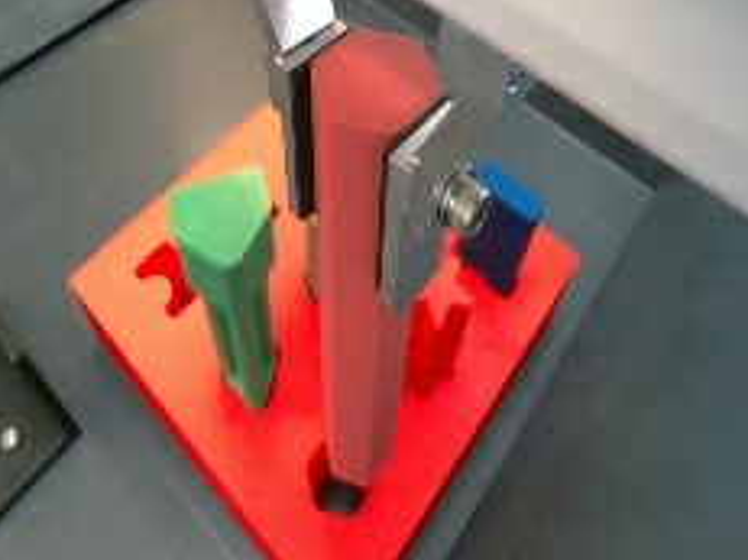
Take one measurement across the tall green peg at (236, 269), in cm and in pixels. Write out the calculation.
Physical span ≈ 10.2 cm
Edge pixels: (210, 178), (271, 390)
Apparent span = √((271 - 210)² + (390 - 178)²) = 221 px
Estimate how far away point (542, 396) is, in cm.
32.6
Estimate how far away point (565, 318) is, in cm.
36.3
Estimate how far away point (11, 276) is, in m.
0.374
